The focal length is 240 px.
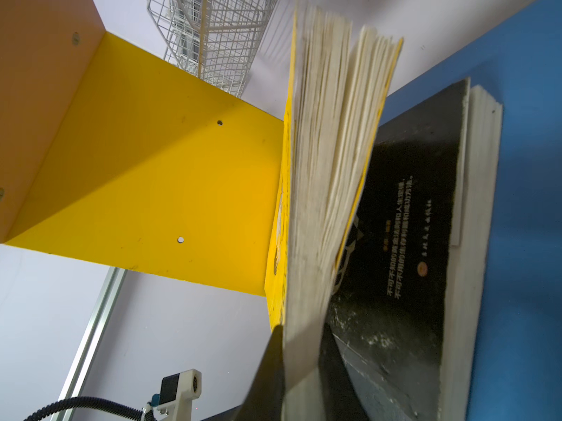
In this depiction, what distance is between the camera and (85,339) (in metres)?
0.524

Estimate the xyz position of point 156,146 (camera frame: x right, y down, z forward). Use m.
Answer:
(-0.126, -0.061, 0.249)

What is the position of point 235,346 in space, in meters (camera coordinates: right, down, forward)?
(-0.114, 0.325, 0.623)

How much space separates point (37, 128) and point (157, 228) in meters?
0.115

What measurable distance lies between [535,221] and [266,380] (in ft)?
0.380

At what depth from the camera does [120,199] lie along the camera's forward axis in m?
0.236

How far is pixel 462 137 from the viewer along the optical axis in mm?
102

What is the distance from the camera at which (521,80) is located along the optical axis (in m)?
0.104

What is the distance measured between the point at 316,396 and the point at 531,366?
3.16 inches

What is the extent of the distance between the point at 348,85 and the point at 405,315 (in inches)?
3.95

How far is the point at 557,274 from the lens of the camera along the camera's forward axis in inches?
3.12

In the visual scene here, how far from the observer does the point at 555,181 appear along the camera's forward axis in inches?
3.33

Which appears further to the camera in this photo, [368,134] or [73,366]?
[73,366]

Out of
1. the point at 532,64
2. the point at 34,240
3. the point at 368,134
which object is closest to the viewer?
the point at 368,134

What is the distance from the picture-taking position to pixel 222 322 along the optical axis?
2.023 ft

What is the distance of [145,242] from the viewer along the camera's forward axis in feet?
0.786

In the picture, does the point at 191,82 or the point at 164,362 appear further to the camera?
the point at 164,362
